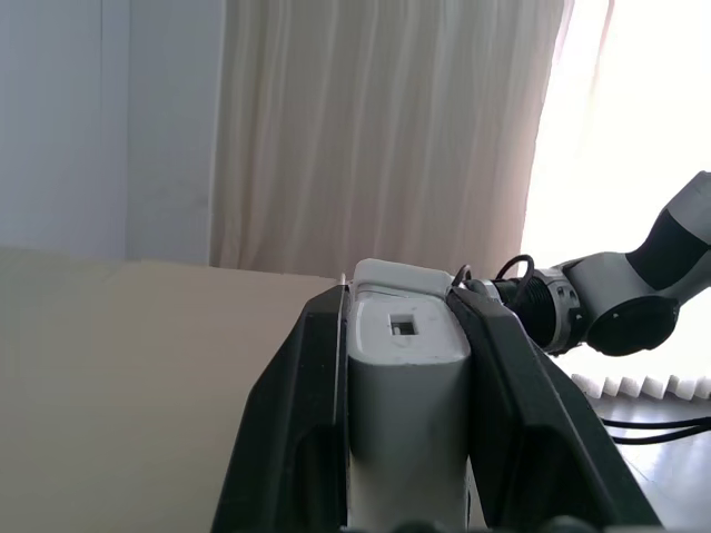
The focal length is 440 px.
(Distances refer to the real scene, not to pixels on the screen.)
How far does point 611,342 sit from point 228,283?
73.4 cm

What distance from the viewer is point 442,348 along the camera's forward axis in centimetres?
7.4

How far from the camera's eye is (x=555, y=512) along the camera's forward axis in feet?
0.196

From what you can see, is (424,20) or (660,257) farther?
(424,20)

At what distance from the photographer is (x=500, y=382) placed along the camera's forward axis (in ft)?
0.207

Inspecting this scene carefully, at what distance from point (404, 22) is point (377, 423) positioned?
1.502m

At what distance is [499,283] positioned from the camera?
350mm

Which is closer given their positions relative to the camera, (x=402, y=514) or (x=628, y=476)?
(x=628, y=476)

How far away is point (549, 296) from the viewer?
13.09 inches

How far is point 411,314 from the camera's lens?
8.6 cm

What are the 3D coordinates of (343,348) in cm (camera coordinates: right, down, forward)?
(-0.2, 1.3, 7.1)

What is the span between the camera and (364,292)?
0.132 meters

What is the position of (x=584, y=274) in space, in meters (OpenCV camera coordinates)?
(0.185, 0.006, 0.350)

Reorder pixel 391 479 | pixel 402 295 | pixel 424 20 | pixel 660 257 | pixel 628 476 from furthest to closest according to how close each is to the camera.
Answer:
1. pixel 424 20
2. pixel 660 257
3. pixel 402 295
4. pixel 391 479
5. pixel 628 476

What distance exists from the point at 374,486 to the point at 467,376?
0.088 feet

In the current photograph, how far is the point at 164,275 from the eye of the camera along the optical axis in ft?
3.001

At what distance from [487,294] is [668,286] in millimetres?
129

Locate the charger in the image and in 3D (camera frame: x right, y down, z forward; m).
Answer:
(405, 417), at (0.008, 0.025, 0.073)
